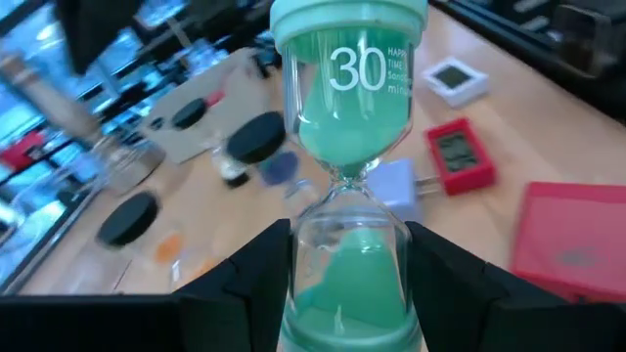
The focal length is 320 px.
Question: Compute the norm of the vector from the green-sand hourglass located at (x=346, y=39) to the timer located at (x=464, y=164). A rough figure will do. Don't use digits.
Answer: seventeen centimetres

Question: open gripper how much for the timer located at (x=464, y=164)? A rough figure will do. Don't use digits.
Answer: three centimetres

